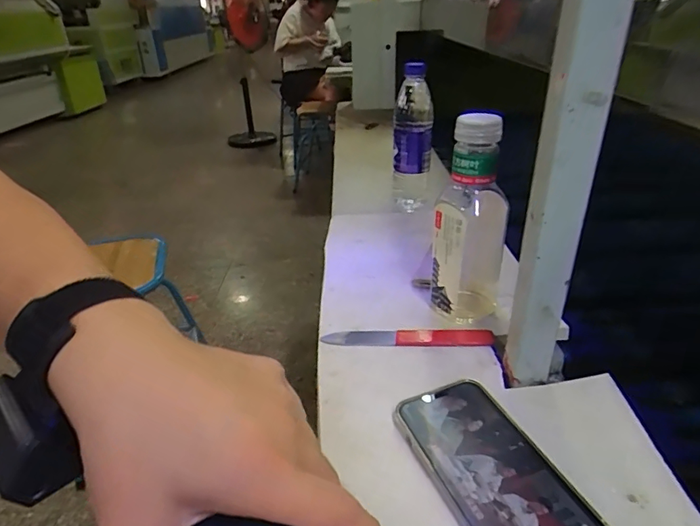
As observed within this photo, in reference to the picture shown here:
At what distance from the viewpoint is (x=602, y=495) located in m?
0.322

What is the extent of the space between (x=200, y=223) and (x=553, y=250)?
2097 millimetres

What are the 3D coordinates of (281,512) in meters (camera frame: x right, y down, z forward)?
(-0.029, 0.107, 0.203)

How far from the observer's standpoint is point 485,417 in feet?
1.215

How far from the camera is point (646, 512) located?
1.021 feet

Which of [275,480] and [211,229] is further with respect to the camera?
[211,229]

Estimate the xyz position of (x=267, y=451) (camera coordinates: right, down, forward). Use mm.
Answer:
(-37, 84, 210)

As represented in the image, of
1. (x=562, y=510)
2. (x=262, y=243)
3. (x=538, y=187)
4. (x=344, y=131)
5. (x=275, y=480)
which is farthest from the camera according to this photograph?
(x=262, y=243)

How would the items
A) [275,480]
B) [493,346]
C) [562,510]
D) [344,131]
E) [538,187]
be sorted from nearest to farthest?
[275,480]
[562,510]
[538,187]
[493,346]
[344,131]

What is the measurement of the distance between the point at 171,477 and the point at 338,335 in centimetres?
29.2

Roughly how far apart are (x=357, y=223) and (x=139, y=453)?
57.0 cm

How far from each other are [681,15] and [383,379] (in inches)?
14.05

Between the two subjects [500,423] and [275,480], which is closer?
[275,480]

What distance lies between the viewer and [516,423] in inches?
14.45

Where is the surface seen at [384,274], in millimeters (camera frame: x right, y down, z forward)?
(43, 14, 588)

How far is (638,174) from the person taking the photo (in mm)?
1045

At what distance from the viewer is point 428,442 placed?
352 millimetres

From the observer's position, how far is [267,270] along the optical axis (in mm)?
1980

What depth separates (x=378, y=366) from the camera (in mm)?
441

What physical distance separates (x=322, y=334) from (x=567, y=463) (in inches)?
9.59

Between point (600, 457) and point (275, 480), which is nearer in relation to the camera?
point (275, 480)

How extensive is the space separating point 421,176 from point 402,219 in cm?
9.5

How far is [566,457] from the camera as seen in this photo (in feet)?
1.150
